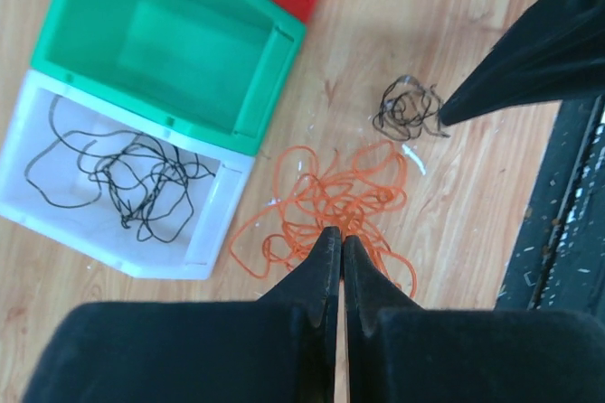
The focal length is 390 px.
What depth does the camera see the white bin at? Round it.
0.33 meters
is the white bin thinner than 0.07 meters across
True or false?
false
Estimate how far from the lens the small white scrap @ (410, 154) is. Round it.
0.36 meters
